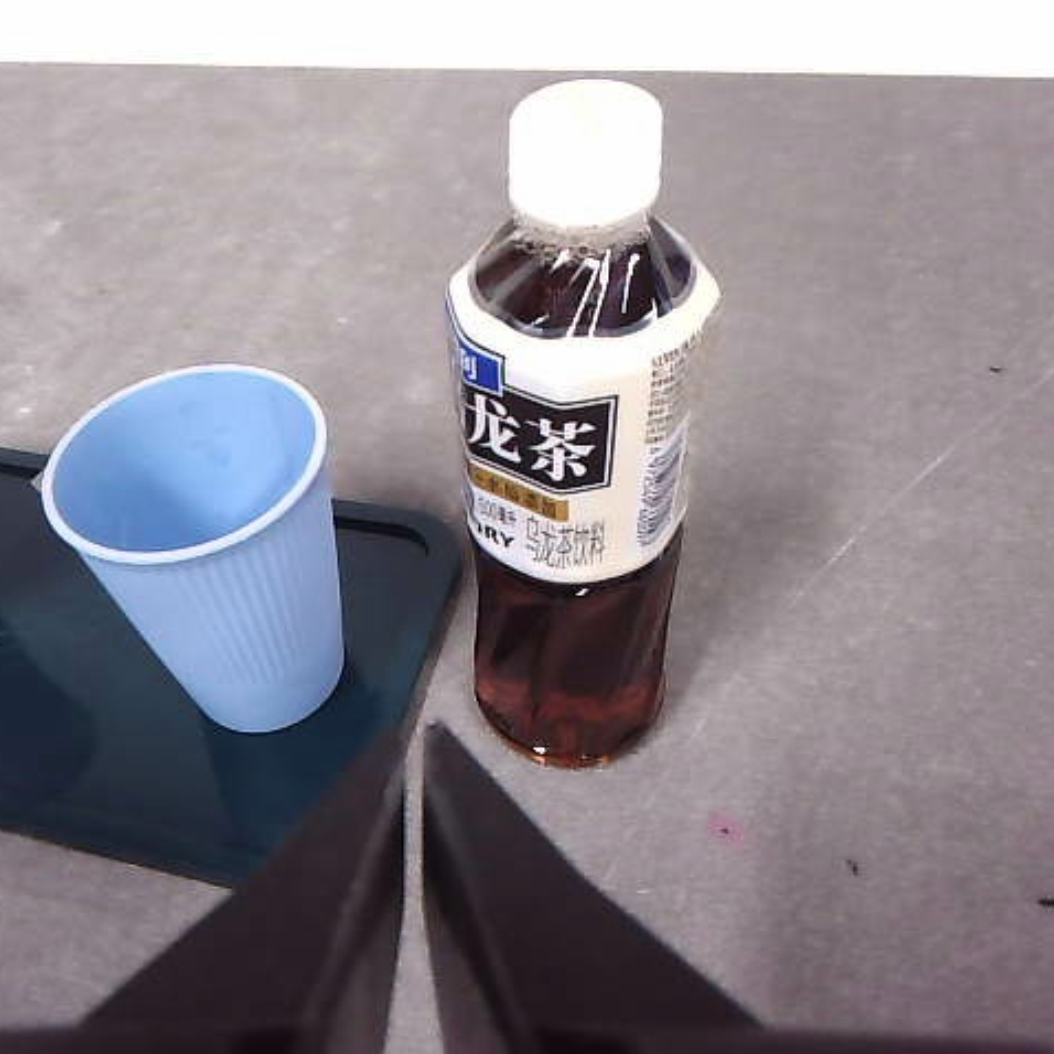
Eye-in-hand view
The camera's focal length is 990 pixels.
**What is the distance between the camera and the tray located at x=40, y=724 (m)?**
The tray located at x=40, y=724 sits about 0.355m away.

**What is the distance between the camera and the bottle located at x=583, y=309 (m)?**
The bottle located at x=583, y=309 sits about 0.204m away.

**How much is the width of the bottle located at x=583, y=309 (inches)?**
I'd say 2.1in.

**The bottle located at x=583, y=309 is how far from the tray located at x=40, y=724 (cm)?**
That's roughly 25.3cm.

